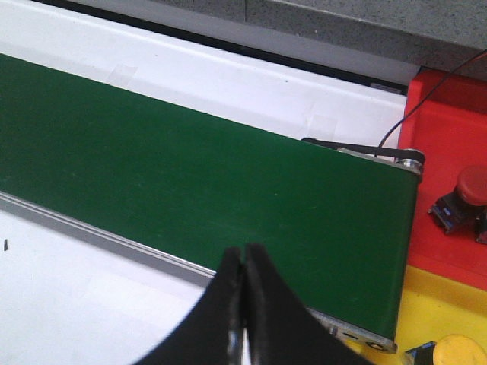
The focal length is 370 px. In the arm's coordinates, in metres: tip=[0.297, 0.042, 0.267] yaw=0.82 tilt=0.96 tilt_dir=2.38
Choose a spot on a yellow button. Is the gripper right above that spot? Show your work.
Yellow button: at (455, 349)
Where the gripper would land: below the image
Gap right in the image ≈ 0.144 m
Gap up in the image ≈ 0.007 m
Image right, in the arm's axes = (cos(yaw), sin(yaw)) = (cos(0.82), sin(0.82)) = (0.682, 0.731)
Image up, in the arm's axes = (-sin(yaw), cos(yaw)) = (-0.731, 0.682)
Move = gap right * image right + gap up * image up = 0.144 * (0.682, 0.731) + 0.007 * (-0.731, 0.682) = (0.093, 0.110) m
Target = tip + move = (0.297, 0.042) + (0.093, 0.110) = (0.390, 0.152) m
Distance to move = sqrt(0.093^2 + 0.110^2) = 0.144 m
Lined up (within 0.02 m)? 0.144 >= 0.02, so no
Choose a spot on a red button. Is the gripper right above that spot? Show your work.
Red button: at (472, 178)
Where the gripper would land: below the image
Gap right in the image ≈ 0.201 m
Gap up in the image ≈ 0.144 m
Image right, in the arm's axes = (cos(yaw), sin(yaw)) = (cos(0.82), sin(0.82)) = (0.682, 0.731)
Image up, in the arm's axes = (-sin(yaw), cos(yaw)) = (-0.731, 0.682)
Move = gap right * image right + gap up * image up = 0.201 * (0.682, 0.731) + 0.144 * (-0.731, 0.682) = (0.032, 0.245) m
Target = tip + move = (0.297, 0.042) + (0.032, 0.245) = (0.329, 0.287) m
Distance to move = sqrt(0.032^2 + 0.245^2) = 0.247 m
Lined up (within 0.02 m)? 0.247 >= 0.02, so no
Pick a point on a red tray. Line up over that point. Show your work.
Red tray: at (447, 128)
Where the gripper would land: below the image
Gap right in the image ≈ 0.245 m
Gap up in the image ≈ 0.258 m
Image right, in the arm's axes = (cos(yaw), sin(yaw)) = (cos(0.82), sin(0.82)) = (0.682, 0.731)
Image up, in the arm's axes = (-sin(yaw), cos(yaw)) = (-0.731, 0.682)
Move = gap right * image right + gap up * image up = 0.245 * (0.682, 0.731) + 0.258 * (-0.731, 0.682) = (-0.022, 0.355) m
Target = tip + move = (0.297, 0.042) + (-0.022, 0.355) = (0.275, 0.397) m
Distance to move = sqrt((-0.022)^2 + 0.355^2) = 0.356 m
Already lined up (within 0.02 m)? 0.356 >= 0.02, so no
